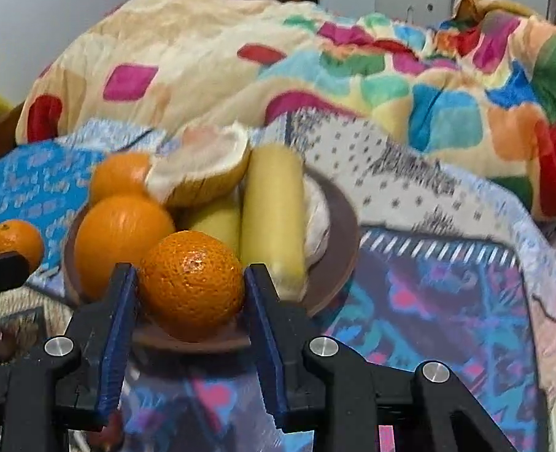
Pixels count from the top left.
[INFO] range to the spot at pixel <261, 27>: 737 mm
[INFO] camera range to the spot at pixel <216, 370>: 187 mm
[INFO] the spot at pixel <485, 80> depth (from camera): 661 mm
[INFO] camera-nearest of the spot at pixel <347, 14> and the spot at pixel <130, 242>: the spot at pixel <130, 242>
